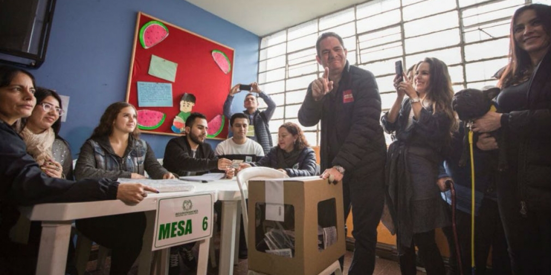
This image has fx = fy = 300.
Prompt: closer one? the white document on table at (161,184) / the red bulletin board
Response: the white document on table

Prompt: closer to camera: the small black dog at (473,112) or pixel (324,17)?
Response: the small black dog at (473,112)

Prompt: Of the woman with eyeglasses at (47,136) and the man holding phone to photograph at (254,113), which has the smaller depth?
Response: the woman with eyeglasses

Prompt: Is the paper cutout of boy at (182,112) more distant from the camera than 2m? Write 1 for yes and 0 for no.
Response: 1

Prompt: What's the length of the vector from the paper cutout of boy at (182,112) to the white document on table at (161,184)?
Response: 1.76m

Prompt: Find which of pixel (100,32) and pixel (417,202) lies farther from the camera.
Response: pixel (100,32)

Prompt: Looking at this photo, what's the depth of pixel (189,52)?
Response: 3.23m

